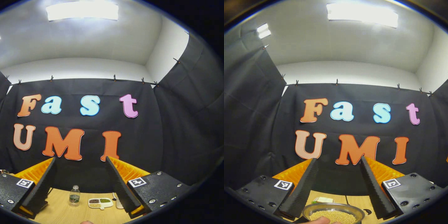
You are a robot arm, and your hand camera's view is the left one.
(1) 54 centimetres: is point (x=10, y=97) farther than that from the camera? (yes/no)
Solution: yes
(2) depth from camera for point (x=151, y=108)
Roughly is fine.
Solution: 103 centimetres
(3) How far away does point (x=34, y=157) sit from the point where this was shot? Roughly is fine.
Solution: 56 centimetres
